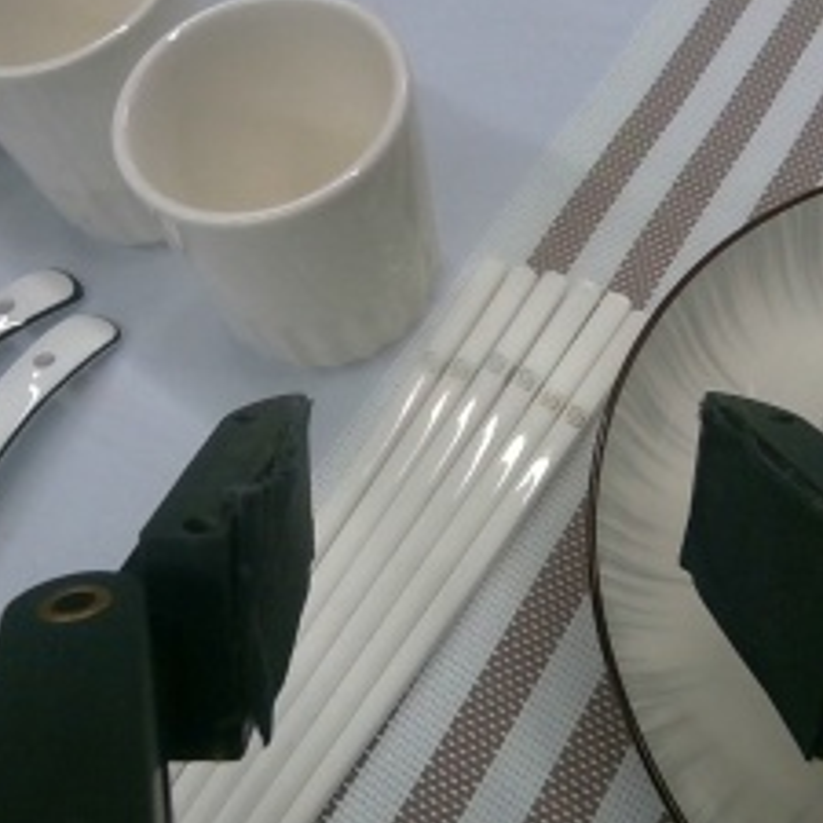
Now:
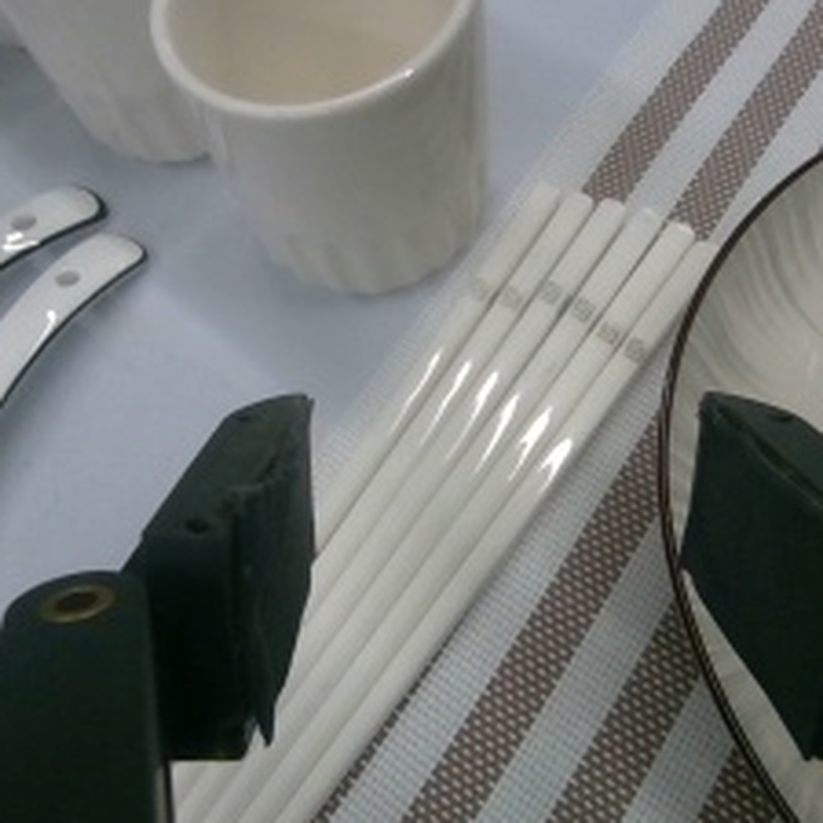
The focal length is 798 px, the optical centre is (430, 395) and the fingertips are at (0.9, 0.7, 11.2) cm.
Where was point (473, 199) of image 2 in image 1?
[422, 276]
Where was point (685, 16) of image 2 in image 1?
[624, 91]
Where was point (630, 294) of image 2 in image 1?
[571, 363]
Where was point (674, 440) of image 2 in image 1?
[603, 509]
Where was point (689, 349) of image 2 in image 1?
[616, 417]
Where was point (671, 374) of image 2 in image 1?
[600, 443]
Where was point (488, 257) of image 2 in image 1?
[439, 329]
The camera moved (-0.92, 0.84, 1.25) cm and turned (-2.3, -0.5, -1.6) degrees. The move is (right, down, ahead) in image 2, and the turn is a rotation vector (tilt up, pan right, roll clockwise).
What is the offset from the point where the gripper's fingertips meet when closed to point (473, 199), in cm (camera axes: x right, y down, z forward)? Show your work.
Same point in image 1: (422, 276)
Lens distortion: small
Without the rotation = (422, 276) rotated by (2.3, 0.5, 1.6) degrees = (433, 243)
Disparity in y = 243 − 199 = 44 px
Pixels from centre = 243 − 395 = -152 px
Depth = (focal length × move down − pixels from centre × move ahead) / disparity = (798 × 0.84 − (-152) × 1.25) / 44 = (670.32 − (-190)) / 44 = 860.32 / 44 = 19.6 cm
Right of the camera = (x − centre x) × depth / focal length = (473 − 430) × 19.6 / 798 = 1.1 cm
Down from the camera = (y − centre y) × depth / focal length = (199 − 395) × 19.6 / 798 = -4.8 cm
Offset = (right, down, depth) − fingertips = (1.1, -4.8, 19.6) − (0.9, 0.7, 11.2) = (0.2, -5.5, 8.4) cm
Between the fingers? no
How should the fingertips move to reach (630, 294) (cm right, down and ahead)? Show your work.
Same point in image 1: (571, 363)
Lens distortion: small
Without the rotation = (571, 363) rotated by (2.3, 0.5, 1.6) degrees = (580, 335)
Disparity in x = 580 − 630 = -50 px
Pixels from centre = 580 − 430 = 150 px
Depth = (focal length × move right − pixels from centre × move ahead) / disparity = (798 × (-0.92) − 150 × 1.25) / (-50) = (-734.16 − 187.5) / (-50) = -921.66 / (-50) = 18.4 cm
Right of the camera = (x − centre x) × depth / focal length = (630 − 430) × 18.4 / 798 = 4.6 cm
Down from the camera = (y − centre y) × depth / focal length = (294 − 395) × 18.4 / 798 = -2.3 cm
Offset = (right, down, depth) − fingertips = (4.6, -2.3, 18.4) − (0.9, 0.7, 11.2) = (3.7, -3.0, 7.2) cm
Between the fingers? no
